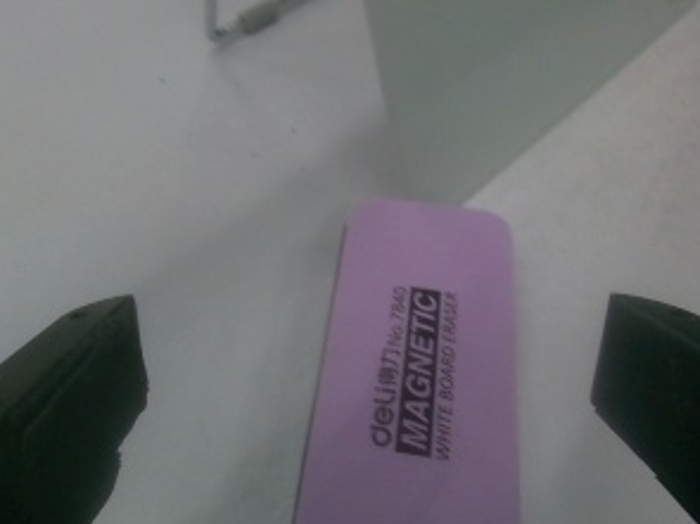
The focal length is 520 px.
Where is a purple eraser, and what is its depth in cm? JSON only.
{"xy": [411, 489], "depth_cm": 11.9}
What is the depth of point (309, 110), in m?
0.223
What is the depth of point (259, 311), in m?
0.177
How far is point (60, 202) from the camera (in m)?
0.199
